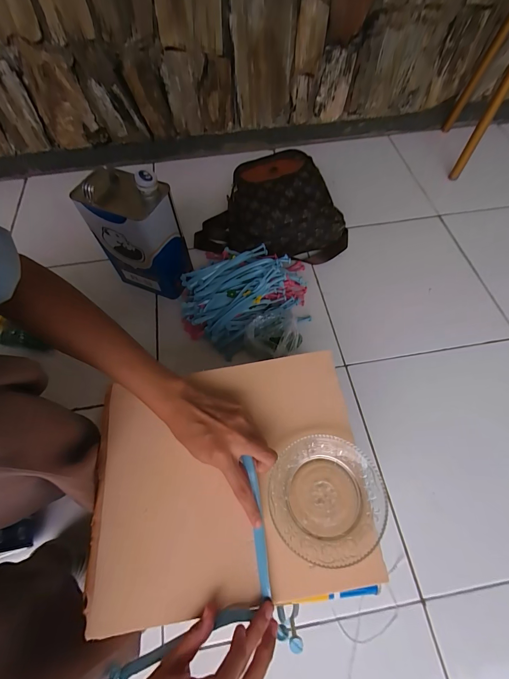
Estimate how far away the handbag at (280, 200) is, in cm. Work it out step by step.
Opposite edges: (194, 235), (348, 235)
Actual size ≈ 38.5 cm
Size in pixels = 348 - 194 = 154 px
Focal length ≈ 300 px
Distance from the camera = focal length · actual size / size in pixels = 300 · 38.5 / 154 = 75.0 cm
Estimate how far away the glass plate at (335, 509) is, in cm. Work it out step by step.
Opposite edges: (327, 434), (327, 568)
Actual size ≈ 13.8 cm
Size in pixels = 568 - 434 = 134 px
Distance from the camera = focal length · actual size / size in pixels = 300 · 13.8 / 134 = 30.9 cm
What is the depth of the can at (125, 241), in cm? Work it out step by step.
Opposite edges: (96, 168), (177, 298)
Actual size ≈ 33.1 cm
Size in pixels = √((177 - 96)² + (298 - 168)²) = 153 px
Distance from the camera = focal length · actual size / size in pixels = 300 · 33.1 / 153 = 64.9 cm
